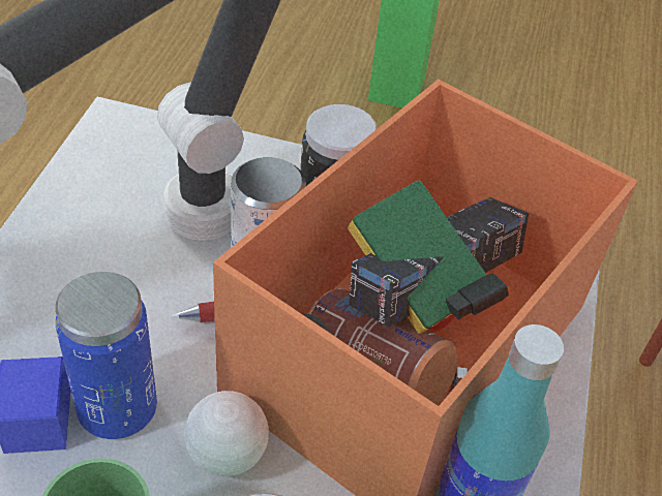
From this vantage point, how far off is the plug at (477, 297)? Tell me briefly.
=> 70.4 cm.
Tell me the distance from the viewpoint to the bottle at (506, 423). Answer in a sentence.
=> The depth is 59.0 cm.
which is deeper the point at (6, 203) or the ball at (226, 433)
Answer in a sentence.
=> My answer is the point at (6, 203).
